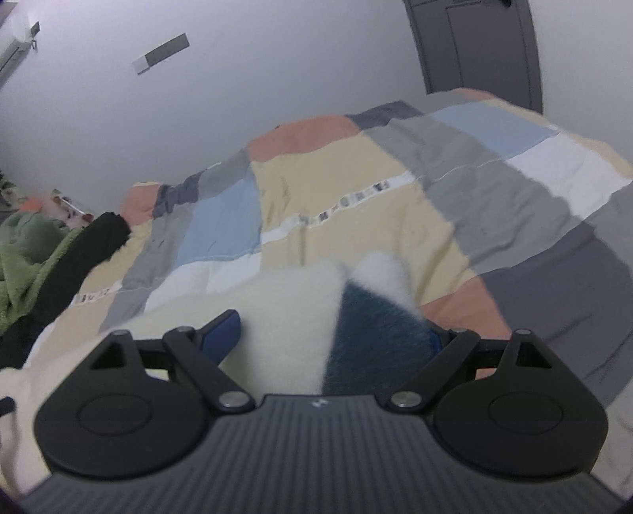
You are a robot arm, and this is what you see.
<question>How far is pixel column 408, row 141 from where the picture was taken?</question>
<answer>It's about 48 centimeters away.</answer>
<question>Order pixel column 361, row 224 and pixel column 249, row 101 by distance to the camera: which is closest?</question>
<answer>Pixel column 361, row 224 is nearer the lens.</answer>
<question>Depth comparison between pixel column 382, row 167 and pixel column 144, row 133: which is farther?</question>
<answer>Pixel column 144, row 133 lies farther out.</answer>
